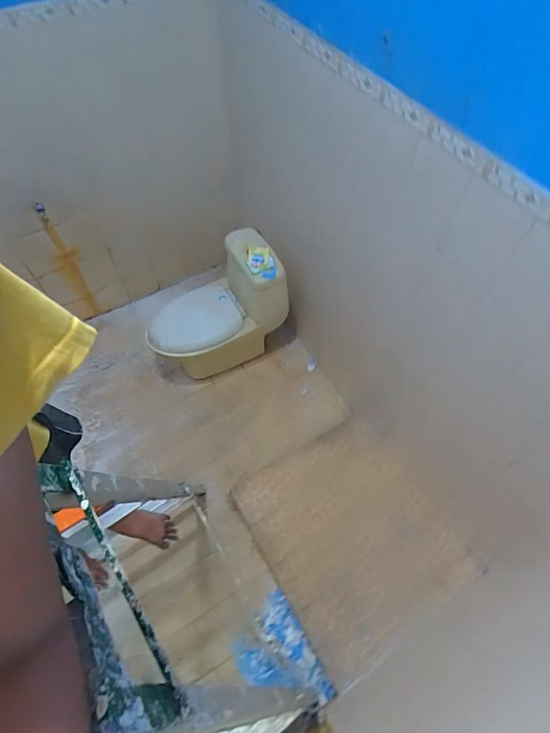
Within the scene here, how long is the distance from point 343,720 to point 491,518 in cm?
95.7

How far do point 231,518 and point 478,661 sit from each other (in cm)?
116.5

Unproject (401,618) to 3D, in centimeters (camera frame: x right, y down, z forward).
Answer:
(53.4, 106.0, 169.9)

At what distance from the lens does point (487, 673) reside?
1.458 m

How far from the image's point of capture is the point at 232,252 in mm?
1871

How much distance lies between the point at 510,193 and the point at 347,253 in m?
0.930

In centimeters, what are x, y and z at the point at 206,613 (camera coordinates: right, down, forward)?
(-31.0, 111.7, 182.6)

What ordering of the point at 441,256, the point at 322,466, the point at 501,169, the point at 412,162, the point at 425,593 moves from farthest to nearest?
the point at 322,466
the point at 425,593
the point at 441,256
the point at 412,162
the point at 501,169

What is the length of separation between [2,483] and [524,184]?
120.9 cm

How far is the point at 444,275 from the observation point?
62.24 inches

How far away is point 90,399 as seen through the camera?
224.2cm

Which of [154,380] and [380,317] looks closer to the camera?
[380,317]

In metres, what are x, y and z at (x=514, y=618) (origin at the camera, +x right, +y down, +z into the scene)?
(0.905, 0.952, 1.526)

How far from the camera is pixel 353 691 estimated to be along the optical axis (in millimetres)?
1575

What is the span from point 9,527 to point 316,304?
2.079 m

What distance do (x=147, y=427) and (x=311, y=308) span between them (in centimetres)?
113.9

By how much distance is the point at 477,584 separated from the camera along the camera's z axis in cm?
166.9

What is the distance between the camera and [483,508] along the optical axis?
5.595 feet

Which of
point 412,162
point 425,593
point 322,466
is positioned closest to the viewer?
point 412,162

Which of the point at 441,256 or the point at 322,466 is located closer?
the point at 441,256

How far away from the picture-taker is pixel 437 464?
6.061 ft

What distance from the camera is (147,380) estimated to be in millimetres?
2327

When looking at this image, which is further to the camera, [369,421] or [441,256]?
[369,421]
